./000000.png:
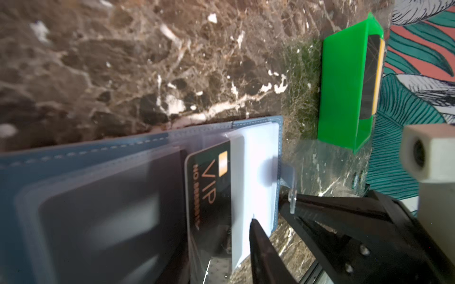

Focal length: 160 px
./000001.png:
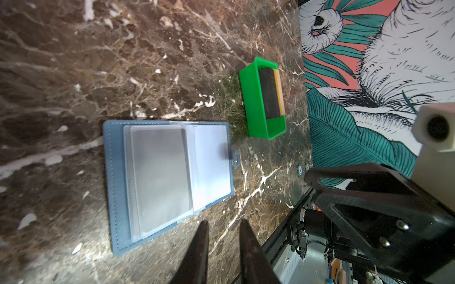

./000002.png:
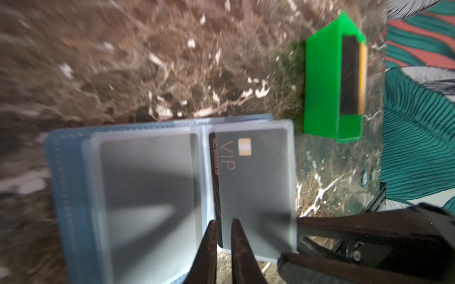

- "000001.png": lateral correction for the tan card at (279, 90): right
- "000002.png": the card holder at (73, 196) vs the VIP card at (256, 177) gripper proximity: VIP card
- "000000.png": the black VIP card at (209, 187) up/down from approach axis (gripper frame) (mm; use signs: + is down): -28
